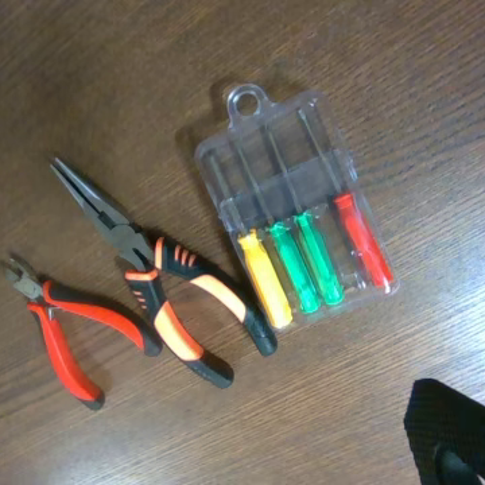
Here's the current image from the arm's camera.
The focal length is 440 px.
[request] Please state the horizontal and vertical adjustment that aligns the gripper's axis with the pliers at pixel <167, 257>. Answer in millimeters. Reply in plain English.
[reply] In the gripper's frame, pointing the fingers straight at the pliers at pixel <167, 257> calls for a shift of 17 millimeters left and 40 millimeters down.
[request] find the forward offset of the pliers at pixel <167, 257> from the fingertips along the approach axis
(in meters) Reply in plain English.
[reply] The pliers at pixel <167, 257> lies ahead of the gripper tips, along the gripper axis, by 0.149 meters.
